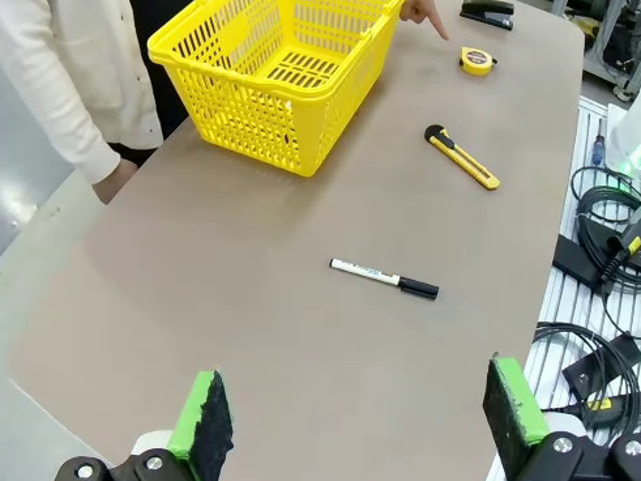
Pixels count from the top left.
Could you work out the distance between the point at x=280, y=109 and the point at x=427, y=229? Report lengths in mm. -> 249 millimetres
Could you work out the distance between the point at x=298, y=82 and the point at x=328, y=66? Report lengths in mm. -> 70 millimetres
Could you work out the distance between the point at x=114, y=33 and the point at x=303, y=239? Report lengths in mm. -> 413 millimetres
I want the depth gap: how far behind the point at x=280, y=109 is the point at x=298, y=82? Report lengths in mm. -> 236 millimetres
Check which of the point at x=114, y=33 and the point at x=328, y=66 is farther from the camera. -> The point at x=328, y=66
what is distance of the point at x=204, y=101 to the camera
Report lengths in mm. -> 593 millimetres
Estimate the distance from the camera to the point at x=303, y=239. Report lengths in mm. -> 606 millimetres
